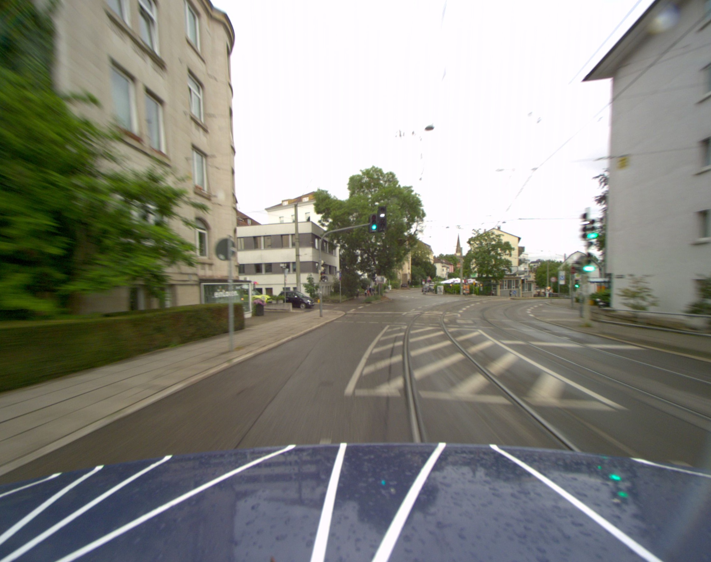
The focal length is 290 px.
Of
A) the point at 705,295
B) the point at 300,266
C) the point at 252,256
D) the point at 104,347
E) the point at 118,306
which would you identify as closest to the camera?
the point at 104,347

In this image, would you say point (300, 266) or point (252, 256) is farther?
point (252, 256)

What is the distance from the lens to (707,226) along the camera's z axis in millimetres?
12213

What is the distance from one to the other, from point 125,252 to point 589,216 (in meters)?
16.9

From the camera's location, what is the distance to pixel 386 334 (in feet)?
35.0

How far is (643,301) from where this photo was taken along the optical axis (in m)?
15.0

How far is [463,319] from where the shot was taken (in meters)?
15.8

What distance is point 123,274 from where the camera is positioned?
6657 millimetres

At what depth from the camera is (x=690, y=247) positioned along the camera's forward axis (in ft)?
41.7

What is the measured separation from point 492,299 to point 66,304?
3743 centimetres

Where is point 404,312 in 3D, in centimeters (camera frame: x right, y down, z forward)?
(344, 221, 2051)

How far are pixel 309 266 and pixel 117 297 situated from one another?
88.2 feet

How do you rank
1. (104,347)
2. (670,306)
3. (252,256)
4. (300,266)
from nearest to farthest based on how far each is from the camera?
(104,347) → (670,306) → (300,266) → (252,256)

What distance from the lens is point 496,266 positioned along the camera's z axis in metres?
71.2

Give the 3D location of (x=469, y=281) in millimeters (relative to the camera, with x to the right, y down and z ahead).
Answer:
(21259, 105, 55600)

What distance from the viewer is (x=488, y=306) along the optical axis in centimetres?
2719

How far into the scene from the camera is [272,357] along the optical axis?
7.66m

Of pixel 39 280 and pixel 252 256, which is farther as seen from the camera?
pixel 252 256

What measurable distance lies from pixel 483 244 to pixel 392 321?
176 ft

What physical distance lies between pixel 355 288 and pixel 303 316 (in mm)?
22683

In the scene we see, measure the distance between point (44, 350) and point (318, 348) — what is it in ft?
19.2

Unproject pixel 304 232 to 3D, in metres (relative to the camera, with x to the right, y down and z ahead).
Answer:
(-6.27, -5.78, 35.65)

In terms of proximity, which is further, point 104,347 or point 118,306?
point 118,306
